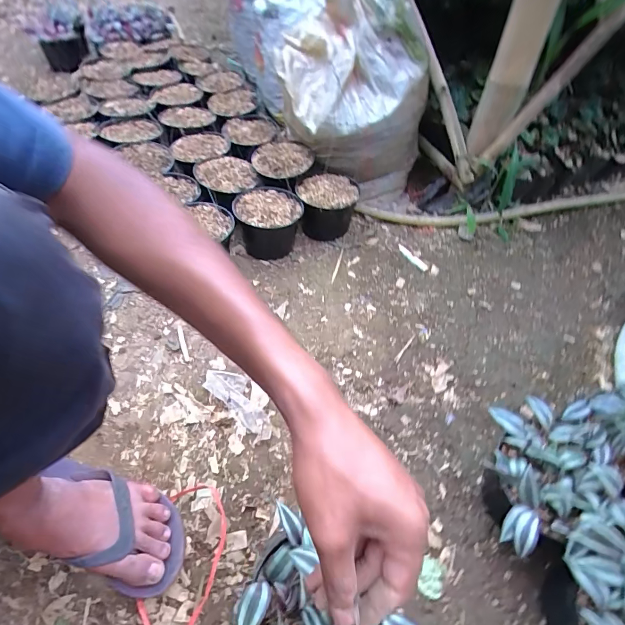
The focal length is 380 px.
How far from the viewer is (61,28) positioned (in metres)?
1.32

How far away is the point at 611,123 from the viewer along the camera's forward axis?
1.07 m

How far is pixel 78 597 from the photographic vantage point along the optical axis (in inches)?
17.98

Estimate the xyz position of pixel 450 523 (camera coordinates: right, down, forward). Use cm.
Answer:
(19.8, 30.2, 54.1)

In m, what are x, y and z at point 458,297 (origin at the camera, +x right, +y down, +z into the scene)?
(0.312, -0.032, 0.806)

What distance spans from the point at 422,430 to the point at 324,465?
452 millimetres

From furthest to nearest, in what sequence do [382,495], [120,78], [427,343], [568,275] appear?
[120,78] → [568,275] → [427,343] → [382,495]

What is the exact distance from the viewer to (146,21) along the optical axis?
4.529 feet

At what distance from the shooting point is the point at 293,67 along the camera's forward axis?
893 mm

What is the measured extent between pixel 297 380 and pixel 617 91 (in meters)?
1.53

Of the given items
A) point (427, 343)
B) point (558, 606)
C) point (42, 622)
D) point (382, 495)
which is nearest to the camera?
point (382, 495)

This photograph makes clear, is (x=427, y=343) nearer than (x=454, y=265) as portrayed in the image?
Yes

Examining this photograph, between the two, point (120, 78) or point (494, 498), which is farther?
point (120, 78)

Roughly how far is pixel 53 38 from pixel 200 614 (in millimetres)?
1718

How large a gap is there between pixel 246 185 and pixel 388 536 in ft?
2.58

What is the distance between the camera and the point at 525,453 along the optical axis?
0.48 m

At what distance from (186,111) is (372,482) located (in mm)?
1097

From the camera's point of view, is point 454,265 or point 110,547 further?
point 454,265

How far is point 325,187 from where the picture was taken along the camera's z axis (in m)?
0.86

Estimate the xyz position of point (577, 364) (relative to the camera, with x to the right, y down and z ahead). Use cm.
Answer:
(50.3, 9.8, 71.9)

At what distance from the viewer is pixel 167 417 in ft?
1.98

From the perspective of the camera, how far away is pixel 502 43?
29.31 inches

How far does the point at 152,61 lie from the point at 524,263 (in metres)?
1.26
